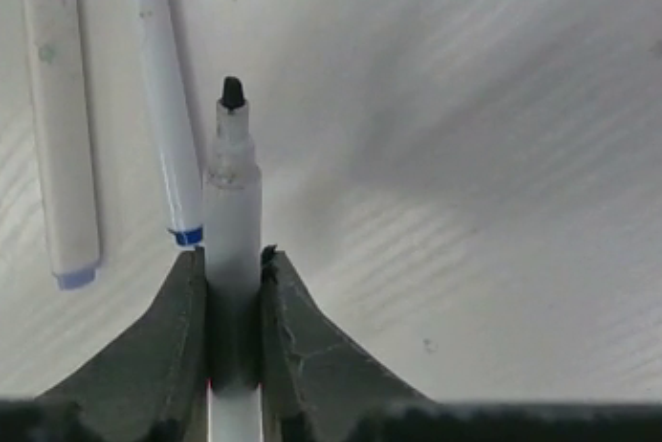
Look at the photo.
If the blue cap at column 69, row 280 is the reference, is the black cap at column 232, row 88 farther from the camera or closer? Closer
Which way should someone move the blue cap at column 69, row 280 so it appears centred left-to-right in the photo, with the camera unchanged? Right
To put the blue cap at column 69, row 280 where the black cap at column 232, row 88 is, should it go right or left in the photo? Right
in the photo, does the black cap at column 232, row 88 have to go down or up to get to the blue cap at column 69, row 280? Down
